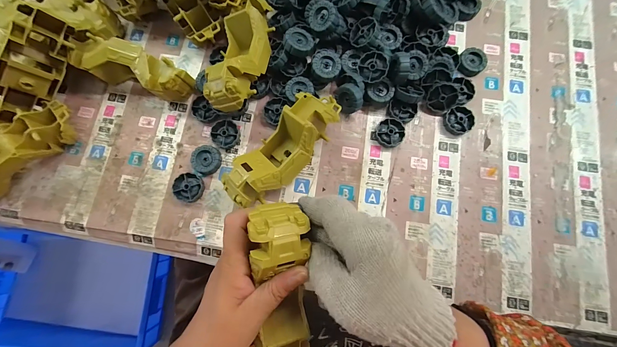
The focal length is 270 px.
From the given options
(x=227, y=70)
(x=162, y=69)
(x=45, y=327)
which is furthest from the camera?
(x=45, y=327)

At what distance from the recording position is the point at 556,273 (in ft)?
1.095

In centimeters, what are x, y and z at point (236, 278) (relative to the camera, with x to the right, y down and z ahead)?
(-6.2, 8.9, 22.8)

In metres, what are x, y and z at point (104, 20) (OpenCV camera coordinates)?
(-0.286, -0.216, 0.375)

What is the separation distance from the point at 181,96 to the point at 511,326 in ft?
1.460

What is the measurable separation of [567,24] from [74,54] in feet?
2.307

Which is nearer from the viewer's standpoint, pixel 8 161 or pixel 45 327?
pixel 8 161

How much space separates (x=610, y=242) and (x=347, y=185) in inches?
13.28

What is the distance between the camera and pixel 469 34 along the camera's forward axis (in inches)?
15.87

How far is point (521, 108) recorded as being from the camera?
380mm

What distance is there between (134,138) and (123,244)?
14.7 cm

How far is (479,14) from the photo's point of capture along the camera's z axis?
40.8 centimetres

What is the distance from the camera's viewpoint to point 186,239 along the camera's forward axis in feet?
1.151

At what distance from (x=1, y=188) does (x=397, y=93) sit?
1.792 ft

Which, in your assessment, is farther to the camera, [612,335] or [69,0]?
[69,0]

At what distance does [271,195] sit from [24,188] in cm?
34.9

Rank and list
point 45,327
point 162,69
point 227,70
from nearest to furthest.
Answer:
point 227,70 < point 162,69 < point 45,327

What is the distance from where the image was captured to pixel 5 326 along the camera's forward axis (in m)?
0.987

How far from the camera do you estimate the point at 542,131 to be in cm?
37.2

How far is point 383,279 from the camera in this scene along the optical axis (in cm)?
19.5

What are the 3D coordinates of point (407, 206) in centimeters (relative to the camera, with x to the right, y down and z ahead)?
(13.1, 4.4, 35.5)

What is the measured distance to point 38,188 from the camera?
37.2 centimetres
